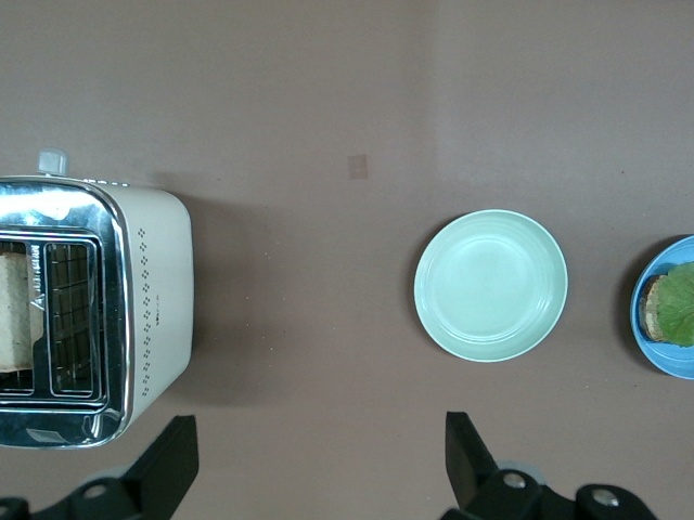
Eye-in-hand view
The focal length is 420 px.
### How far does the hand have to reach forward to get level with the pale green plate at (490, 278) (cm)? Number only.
39.1

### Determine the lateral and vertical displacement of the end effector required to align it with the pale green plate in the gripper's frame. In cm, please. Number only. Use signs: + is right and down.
19.4, -0.9

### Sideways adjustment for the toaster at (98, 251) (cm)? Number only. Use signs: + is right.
-20.8

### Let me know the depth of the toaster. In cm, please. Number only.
36.0

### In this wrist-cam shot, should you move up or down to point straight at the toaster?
up

